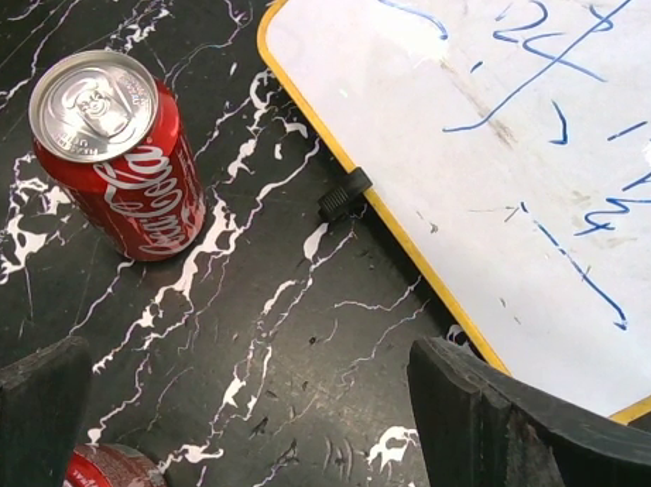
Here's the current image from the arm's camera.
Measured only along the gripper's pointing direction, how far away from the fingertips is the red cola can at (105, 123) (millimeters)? 114 mm
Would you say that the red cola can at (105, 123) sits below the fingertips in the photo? no
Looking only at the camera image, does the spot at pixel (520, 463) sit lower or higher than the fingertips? lower
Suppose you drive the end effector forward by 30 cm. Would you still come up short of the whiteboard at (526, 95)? no
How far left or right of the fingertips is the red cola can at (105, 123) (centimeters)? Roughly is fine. 6 cm to the left
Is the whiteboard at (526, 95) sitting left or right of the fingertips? right
